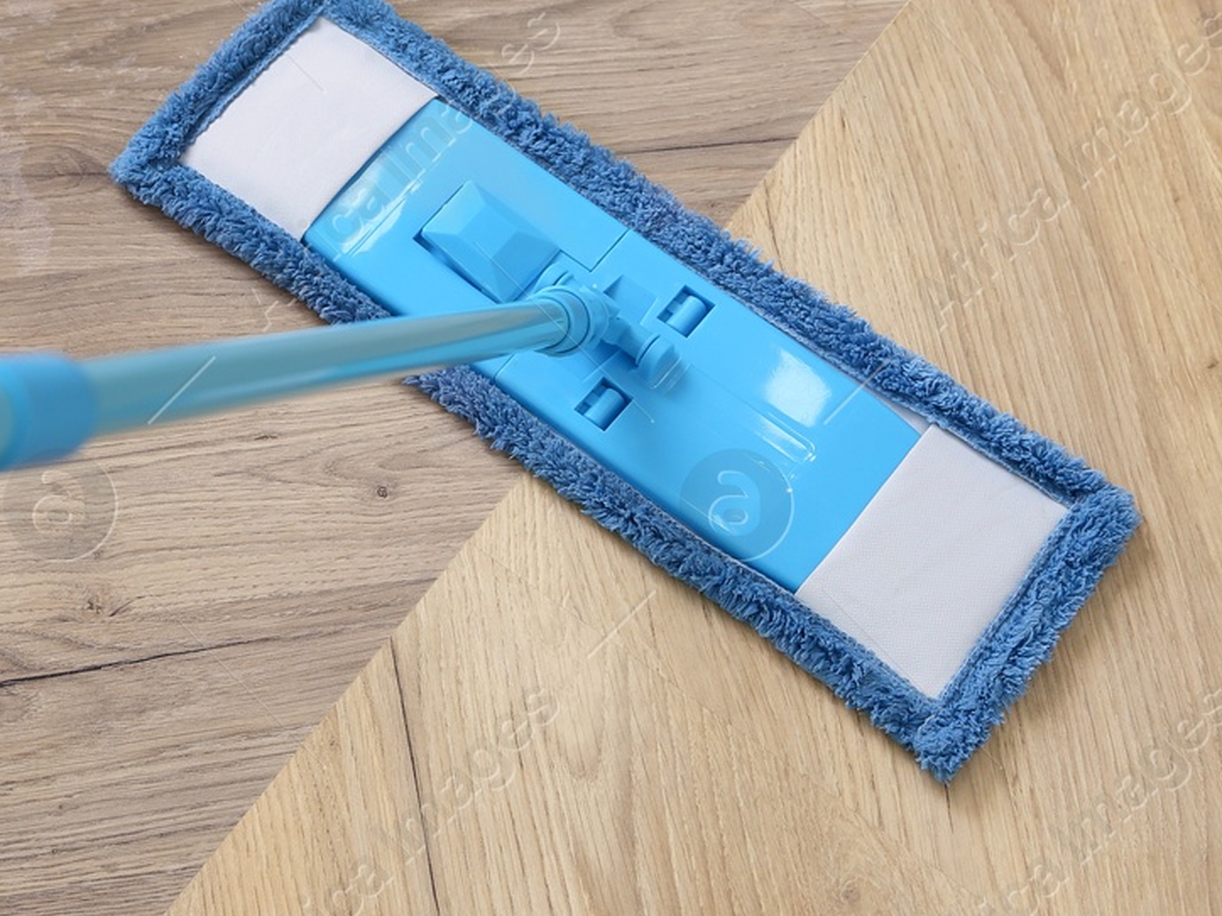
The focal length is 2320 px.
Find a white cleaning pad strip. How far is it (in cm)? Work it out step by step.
Location: (933, 560)
Edges: (866, 644), (1006, 470)
Span in the image = sqrt((1006 - 866)^2 + (644 - 470)^2) = 223 px
Real span ≈ 8.5 cm
Depth = focal length * real span / span in the image = 2320 * 8.5 / 223 = 88.4 cm
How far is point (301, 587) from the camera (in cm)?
89.9
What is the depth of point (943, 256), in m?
0.925
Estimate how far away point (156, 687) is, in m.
0.888
